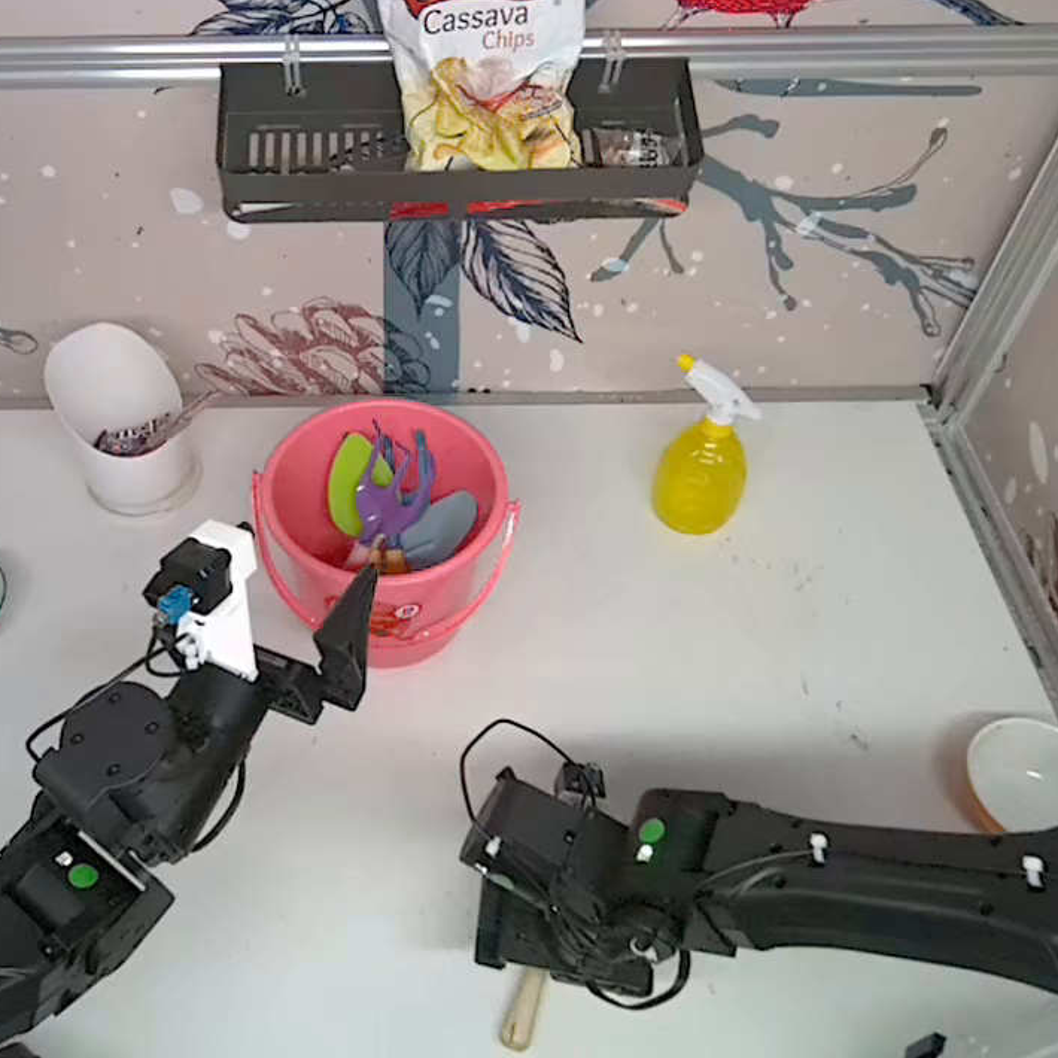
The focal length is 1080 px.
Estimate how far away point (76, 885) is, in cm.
57.5
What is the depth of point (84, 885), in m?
0.576
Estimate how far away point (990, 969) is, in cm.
48.4
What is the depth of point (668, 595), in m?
1.100
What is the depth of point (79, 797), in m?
0.529
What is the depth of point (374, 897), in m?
0.887
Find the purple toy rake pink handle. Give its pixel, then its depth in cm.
(400, 479), 97.9 cm
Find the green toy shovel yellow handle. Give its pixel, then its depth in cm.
(343, 479), 99.8 cm
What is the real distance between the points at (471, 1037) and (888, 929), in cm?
39.8
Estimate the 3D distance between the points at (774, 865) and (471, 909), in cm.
37.5
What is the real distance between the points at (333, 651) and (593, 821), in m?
0.190
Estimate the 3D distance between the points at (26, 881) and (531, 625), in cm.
58.9
